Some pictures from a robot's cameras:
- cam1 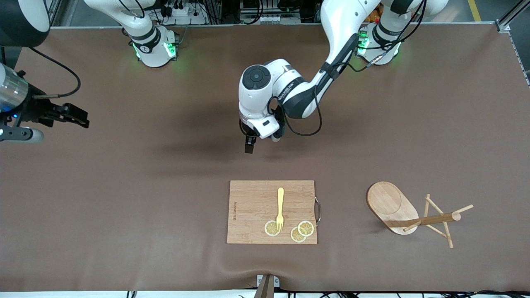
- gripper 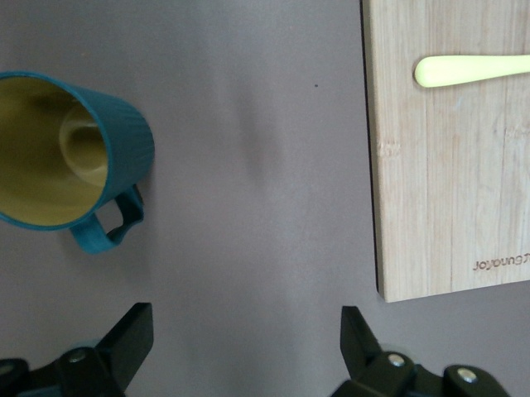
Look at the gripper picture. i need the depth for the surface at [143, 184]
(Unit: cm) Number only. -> 27.0
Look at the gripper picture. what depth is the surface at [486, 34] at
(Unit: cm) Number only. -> 24.5
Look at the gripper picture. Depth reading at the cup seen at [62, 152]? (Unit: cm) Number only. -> 25.0
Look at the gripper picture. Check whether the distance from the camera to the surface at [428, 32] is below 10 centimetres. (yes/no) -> No.
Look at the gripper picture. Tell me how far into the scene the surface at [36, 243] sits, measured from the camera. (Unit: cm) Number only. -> 27.5
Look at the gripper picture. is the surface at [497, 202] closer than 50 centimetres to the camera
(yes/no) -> Yes.
